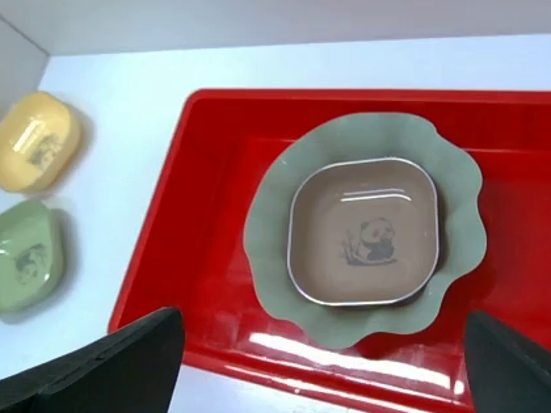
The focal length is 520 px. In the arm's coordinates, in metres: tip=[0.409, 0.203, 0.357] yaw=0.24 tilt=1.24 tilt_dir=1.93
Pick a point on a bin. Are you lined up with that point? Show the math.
Bin: at (539, 206)
Spot straight below the gripper: (468, 403)
Error right in the image ≈ 0.081 m
Error up in the image ≈ 0.175 m
Image right, in the arm's axes = (cos(yaw), sin(yaw)) = (cos(0.24), sin(0.24)) = (0.971, 0.238)
Image up, in the arm's axes = (-sin(yaw), cos(yaw)) = (-0.238, 0.971)
Move = error right · image right + error up · image up = 0.081 · (0.971, 0.238) + 0.175 · (-0.238, 0.971) = (0.037, 0.189) m
Target = tip + move = (0.409, 0.203) + (0.037, 0.189) = (0.446, 0.392) m
Distance to move = √(0.037² + 0.189²) = 0.193 m
Lined up (within 0.02 m)? 0.193 ≥ 0.02, so no
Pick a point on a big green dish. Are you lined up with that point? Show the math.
Big green dish: at (461, 224)
Spot straight below the gripper: (468, 403)
Error right in the image ≈ 0.013 m
Error up in the image ≈ 0.145 m
Image right, in the arm's axes = (cos(yaw), sin(yaw)) = (cos(0.24), sin(0.24)) = (0.971, 0.238)
Image up, in the arm's axes = (-sin(yaw), cos(yaw)) = (-0.238, 0.971)
Move = error right · image right + error up · image up = 0.013 · (0.971, 0.238) + 0.145 · (-0.238, 0.971) = (-0.022, 0.144) m
Target = tip + move = (0.409, 0.203) + (-0.022, 0.144) = (0.387, 0.347) m
Distance to move = √((-0.022)² + 0.144²) = 0.146 m
Lined up (within 0.02 m)? 0.146 ≥ 0.02, so no
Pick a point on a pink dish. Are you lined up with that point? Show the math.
Pink dish: at (365, 231)
Spot straight below the gripper: (468, 403)
Error right in the image ≈ -0.084 m
Error up in the image ≈ 0.166 m
Image right, in the arm's axes = (cos(yaw), sin(yaw)) = (cos(0.24), sin(0.24)) = (0.971, 0.238)
Image up, in the arm's axes = (-sin(yaw), cos(yaw)) = (-0.238, 0.971)
Move = error right · image right + error up · image up = -0.084 · (0.971, 0.238) + 0.166 · (-0.238, 0.971) = (-0.121, 0.141) m
Target = tip + move = (0.409, 0.203) + (-0.121, 0.141) = (0.288, 0.344) m
Distance to move = √((-0.121)² + 0.141²) = 0.186 m
Lined up (within 0.02 m)? 0.186 ≥ 0.02, so no
